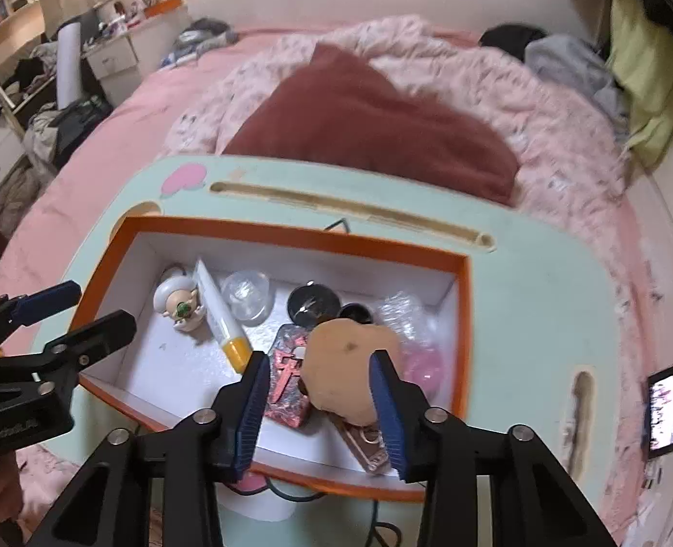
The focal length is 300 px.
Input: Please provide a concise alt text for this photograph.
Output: A black gripper reaches towards an open box of assorted small items, with a pink bed in the background.
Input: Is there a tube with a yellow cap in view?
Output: Yes, there is.
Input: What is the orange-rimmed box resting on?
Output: The orange-rimmed box is resting on a pale green table or tray top.
Input: What's the distance between the red patterned card case near <285, 389> and the point near <347, 369>?
Output: 48 mm
Input: Which of the two, the point near <249, 294> or the surface at <139, 125>, is further from the camera?
Output: the surface at <139, 125>
Input: If I'm looking through this camera, how far away is the point near <347, 369>?
Output: 136 mm
Input: Could you estimate how far the box near <295, 239> is from the camera?
Output: 185 mm
